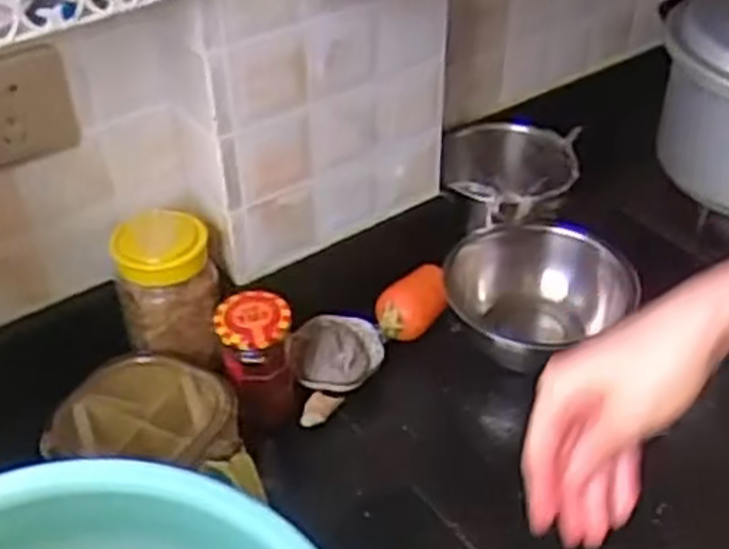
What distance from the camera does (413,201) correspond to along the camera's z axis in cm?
95.6

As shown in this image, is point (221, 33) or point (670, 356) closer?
point (670, 356)

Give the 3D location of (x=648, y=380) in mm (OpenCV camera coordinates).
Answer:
(148, 55, 470)

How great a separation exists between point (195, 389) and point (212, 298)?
0.329 feet

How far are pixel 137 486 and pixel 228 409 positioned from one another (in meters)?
0.166

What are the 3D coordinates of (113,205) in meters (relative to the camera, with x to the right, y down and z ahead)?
(-0.220, -0.060, 0.824)

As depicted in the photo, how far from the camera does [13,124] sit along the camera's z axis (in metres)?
0.731

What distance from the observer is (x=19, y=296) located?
817 millimetres

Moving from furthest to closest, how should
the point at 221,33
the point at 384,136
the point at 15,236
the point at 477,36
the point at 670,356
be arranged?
1. the point at 477,36
2. the point at 384,136
3. the point at 15,236
4. the point at 221,33
5. the point at 670,356

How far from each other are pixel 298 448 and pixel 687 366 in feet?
1.479

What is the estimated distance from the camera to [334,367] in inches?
34.30

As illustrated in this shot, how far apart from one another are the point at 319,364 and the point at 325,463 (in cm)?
9.4

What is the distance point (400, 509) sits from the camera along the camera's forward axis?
0.784 m

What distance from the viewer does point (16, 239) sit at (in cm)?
79.0

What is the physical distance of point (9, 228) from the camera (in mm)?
779

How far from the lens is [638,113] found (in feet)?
3.929

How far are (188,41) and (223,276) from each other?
24.9 cm

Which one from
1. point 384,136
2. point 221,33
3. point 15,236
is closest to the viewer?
point 221,33

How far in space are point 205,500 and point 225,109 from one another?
0.328 meters

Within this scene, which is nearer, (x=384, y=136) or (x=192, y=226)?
(x=192, y=226)

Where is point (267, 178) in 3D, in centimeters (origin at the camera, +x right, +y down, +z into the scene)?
(-8.2, -8.2, 79.3)

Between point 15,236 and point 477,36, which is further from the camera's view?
point 477,36

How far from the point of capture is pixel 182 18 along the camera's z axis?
0.662 metres
